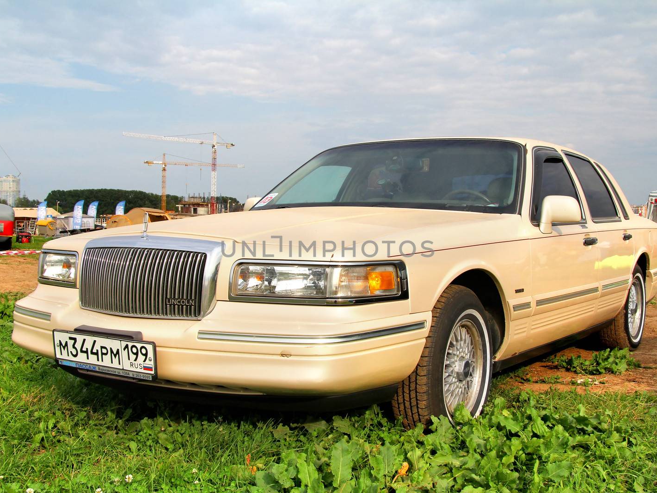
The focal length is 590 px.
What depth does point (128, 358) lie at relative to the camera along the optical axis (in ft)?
8.02

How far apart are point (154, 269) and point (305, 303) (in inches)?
28.7

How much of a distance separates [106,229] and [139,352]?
95 cm

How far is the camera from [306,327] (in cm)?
218

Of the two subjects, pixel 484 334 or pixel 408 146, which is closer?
pixel 484 334

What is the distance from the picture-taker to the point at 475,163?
3652 mm

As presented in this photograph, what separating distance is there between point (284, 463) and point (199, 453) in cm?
45

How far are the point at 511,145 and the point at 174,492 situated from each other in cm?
281

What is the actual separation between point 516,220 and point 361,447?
162 centimetres

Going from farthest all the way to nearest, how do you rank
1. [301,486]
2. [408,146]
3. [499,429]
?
[408,146] → [499,429] → [301,486]

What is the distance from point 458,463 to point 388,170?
6.82 ft

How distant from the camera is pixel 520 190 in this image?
3499 mm

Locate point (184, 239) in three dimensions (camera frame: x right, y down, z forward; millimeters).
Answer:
(-625, -29, 2574)

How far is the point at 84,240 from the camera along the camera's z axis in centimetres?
298

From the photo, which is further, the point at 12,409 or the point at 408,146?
the point at 408,146

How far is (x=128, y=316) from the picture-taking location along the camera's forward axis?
2584 millimetres

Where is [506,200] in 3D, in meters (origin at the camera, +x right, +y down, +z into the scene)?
(1.04, -0.27, 3.46)

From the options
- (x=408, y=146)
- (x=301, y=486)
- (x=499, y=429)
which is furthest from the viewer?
(x=408, y=146)

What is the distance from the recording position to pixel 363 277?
2.31 m

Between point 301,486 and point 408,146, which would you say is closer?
point 301,486

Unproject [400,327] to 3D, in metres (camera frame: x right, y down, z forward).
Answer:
(0.29, 0.32, 2.36)

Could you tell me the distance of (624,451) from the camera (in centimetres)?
246

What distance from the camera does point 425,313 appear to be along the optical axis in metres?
2.49
